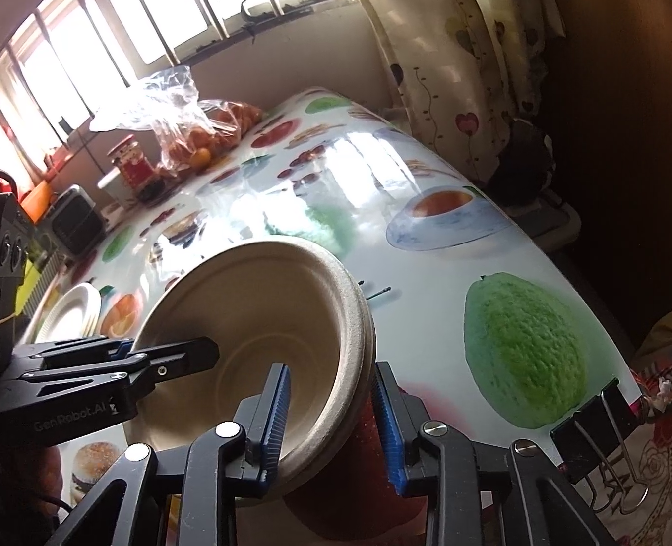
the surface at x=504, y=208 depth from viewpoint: 608 mm
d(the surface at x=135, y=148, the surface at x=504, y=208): 775 mm
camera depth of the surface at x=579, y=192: 678 mm
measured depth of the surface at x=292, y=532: 108 mm
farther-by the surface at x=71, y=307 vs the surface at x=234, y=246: 153 mm
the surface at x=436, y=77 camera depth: 423 mm
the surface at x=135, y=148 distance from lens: 447 mm
